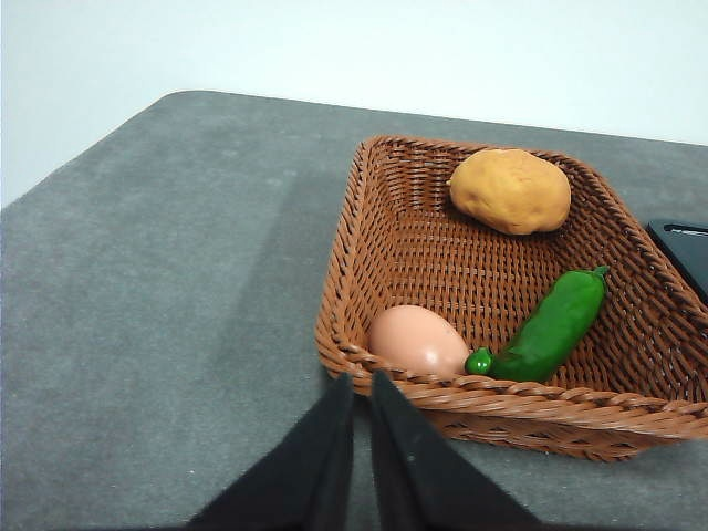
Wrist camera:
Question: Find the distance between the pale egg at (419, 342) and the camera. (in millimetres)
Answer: Roughly 240 millimetres.

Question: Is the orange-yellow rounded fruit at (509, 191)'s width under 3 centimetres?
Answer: Nope

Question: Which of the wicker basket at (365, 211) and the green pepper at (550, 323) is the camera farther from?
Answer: The wicker basket lies farther out.

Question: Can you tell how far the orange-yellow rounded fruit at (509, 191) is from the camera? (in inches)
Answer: 14.6 inches, roughly.

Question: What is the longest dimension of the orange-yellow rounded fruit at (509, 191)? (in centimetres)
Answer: 9.2 centimetres end to end.

